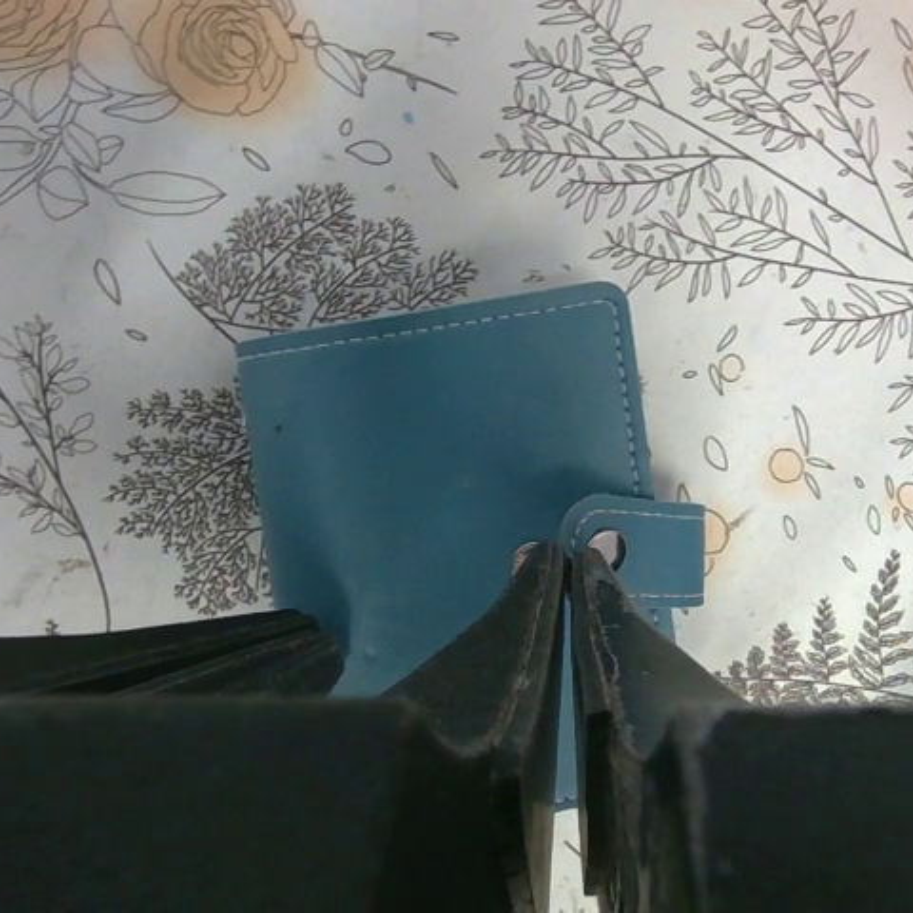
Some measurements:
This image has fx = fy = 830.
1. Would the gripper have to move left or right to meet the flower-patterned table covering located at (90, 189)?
left
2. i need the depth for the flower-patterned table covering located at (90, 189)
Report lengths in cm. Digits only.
15.6
